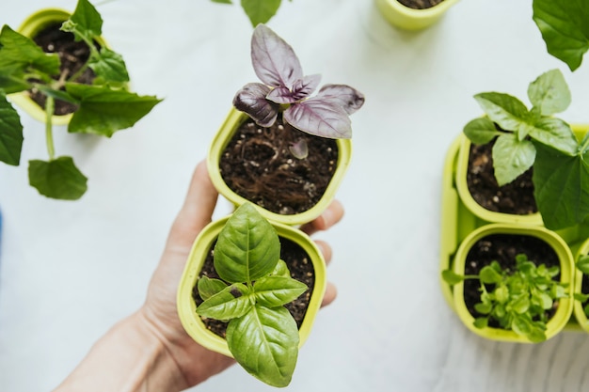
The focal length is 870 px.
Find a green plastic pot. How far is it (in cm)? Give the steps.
Position in the image: (196, 268)
Edges: (177, 300), (324, 264)
Size in pixels = sqrt((324 - 177)^2 + (300 - 264)^2) = 151 px
Actual size: about 8.1 cm
Depth = focal length * actual size / size in pixels = 870 * 8.1 / 151 = 46.7 cm
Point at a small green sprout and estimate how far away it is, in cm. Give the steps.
Position in the image: (516, 296)
Edges: (443, 278), (566, 296)
Size in pixels = sqrt((566 - 443)^2 + (296 - 278)^2) = 124 px
Actual size: about 7.4 cm
Depth = focal length * actual size / size in pixels = 870 * 7.4 / 124 = 51.9 cm
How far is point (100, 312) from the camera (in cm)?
61.3
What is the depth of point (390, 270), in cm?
60.5
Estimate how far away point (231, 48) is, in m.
0.610
